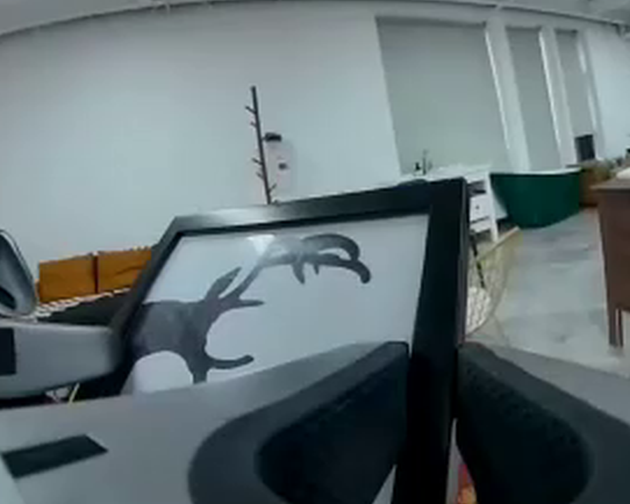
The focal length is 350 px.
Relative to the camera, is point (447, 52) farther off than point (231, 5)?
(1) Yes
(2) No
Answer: (1)
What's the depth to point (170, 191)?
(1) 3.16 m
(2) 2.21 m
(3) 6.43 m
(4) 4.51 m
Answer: (1)
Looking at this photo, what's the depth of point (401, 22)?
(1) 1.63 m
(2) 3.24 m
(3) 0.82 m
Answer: (2)
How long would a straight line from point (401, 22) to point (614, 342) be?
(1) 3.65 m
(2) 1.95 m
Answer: (1)
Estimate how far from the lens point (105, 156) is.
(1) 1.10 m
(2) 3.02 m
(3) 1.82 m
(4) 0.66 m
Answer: (2)
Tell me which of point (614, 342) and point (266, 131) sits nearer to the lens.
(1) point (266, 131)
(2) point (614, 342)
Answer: (2)
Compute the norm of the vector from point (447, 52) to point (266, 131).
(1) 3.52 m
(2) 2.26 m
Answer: (2)
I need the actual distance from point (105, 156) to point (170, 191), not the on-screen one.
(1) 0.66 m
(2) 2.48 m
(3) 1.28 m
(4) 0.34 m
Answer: (1)
